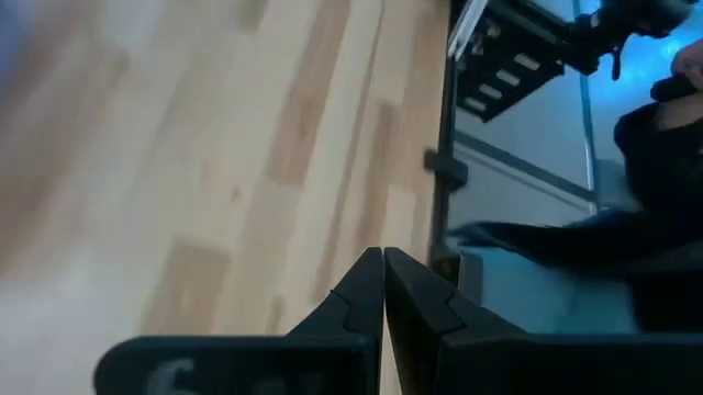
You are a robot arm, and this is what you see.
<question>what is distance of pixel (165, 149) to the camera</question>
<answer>Roughly 29.8 centimetres.</answer>
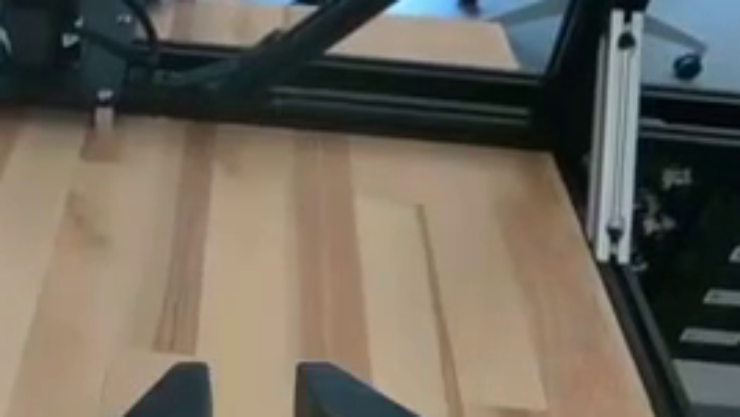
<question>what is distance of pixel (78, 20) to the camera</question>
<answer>Roughly 58.5 centimetres.</answer>
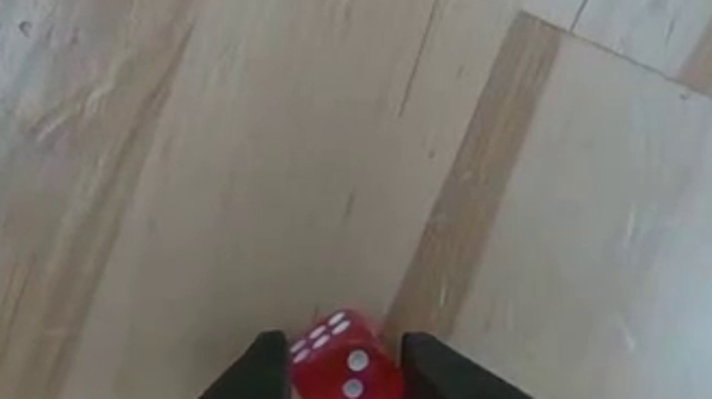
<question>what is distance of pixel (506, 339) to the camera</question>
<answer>Roughly 11.6 centimetres.</answer>
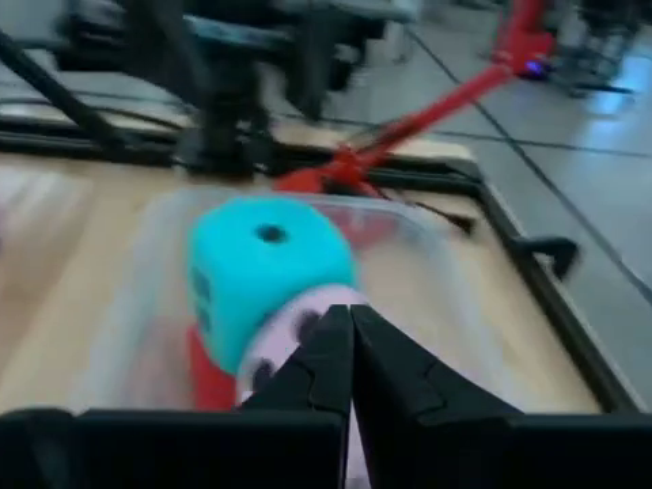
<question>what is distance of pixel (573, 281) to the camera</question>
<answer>Roughly 196.8 centimetres.</answer>
